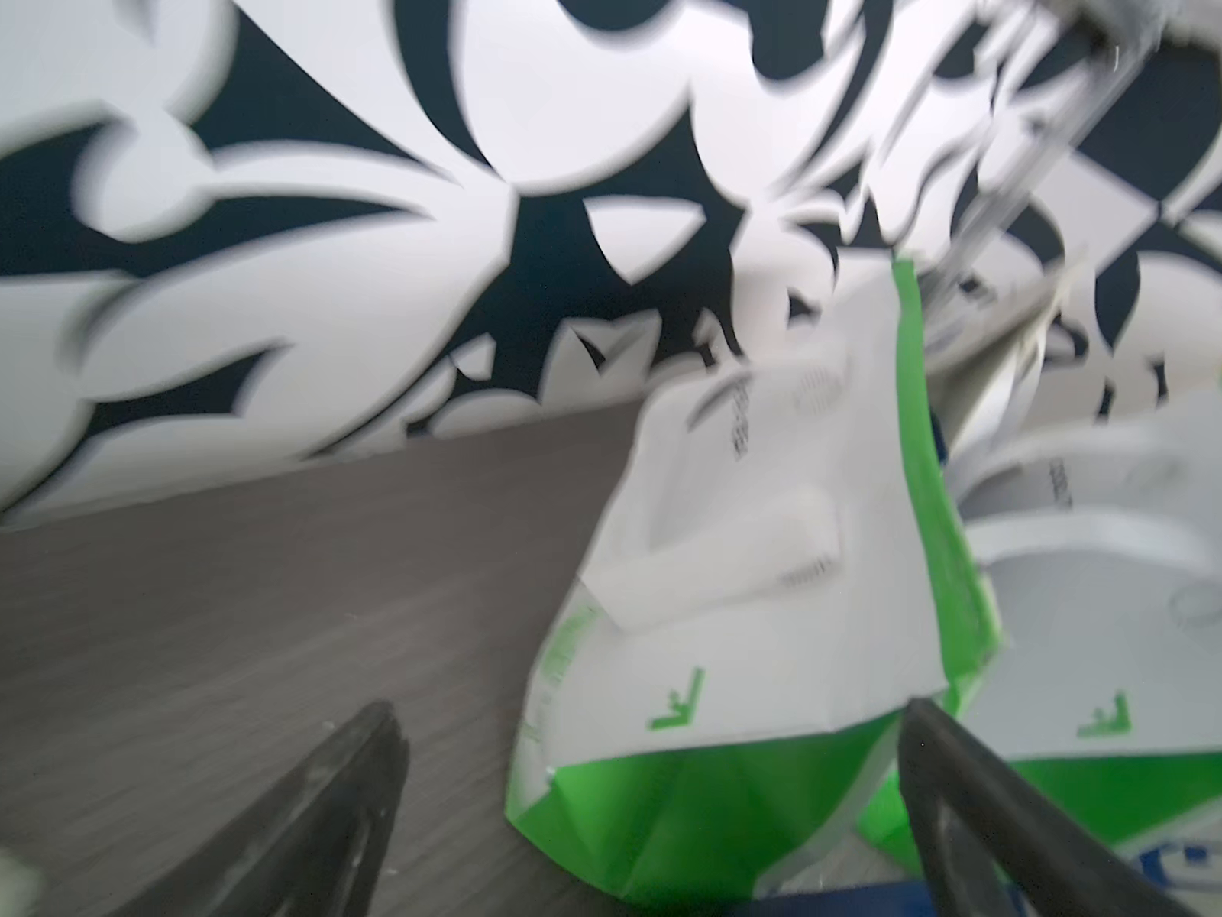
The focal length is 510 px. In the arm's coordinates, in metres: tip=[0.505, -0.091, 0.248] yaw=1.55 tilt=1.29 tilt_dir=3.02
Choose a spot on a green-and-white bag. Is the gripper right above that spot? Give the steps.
Green-and-white bag: pixel (709, 644)
Going straight down, the gripper lands at: (483, 900)
Error right in the picture ≈ 0.043 m
Error up in the picture ≈ 0.046 m
Picture right, in the arm's axes = (cos(yaw), sin(yaw)) = (cos(1.55), sin(1.55)) = (0.021, 1.000)
Picture up, in the arm's axes = (-sin(yaw), cos(yaw)) = (-1.000, 0.021)
Move = error right × picture right + error up × picture up = 0.043 × (0.021, 1.000) + 0.046 × (-1.000, 0.021) = (-0.045, 0.044) m
Goal = tip + move = (0.505, -0.091) + (-0.045, 0.044) = (0.460, -0.047) m
Length of the move = √((-0.045)² + 0.044²) = 0.063 m
Lined up (within 0.02 m)? 0.063 ≥ 0.02, so no
